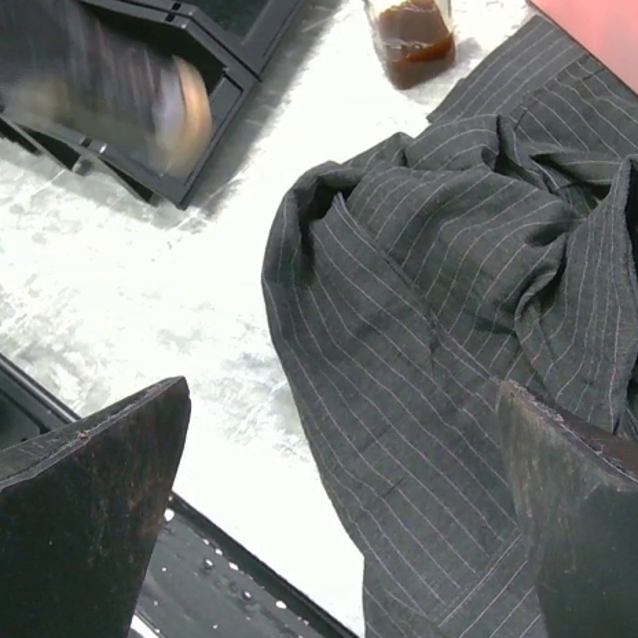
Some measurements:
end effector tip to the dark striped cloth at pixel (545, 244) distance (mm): 196
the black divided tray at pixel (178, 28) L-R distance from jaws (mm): 128 left
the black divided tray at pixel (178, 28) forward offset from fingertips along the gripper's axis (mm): 333
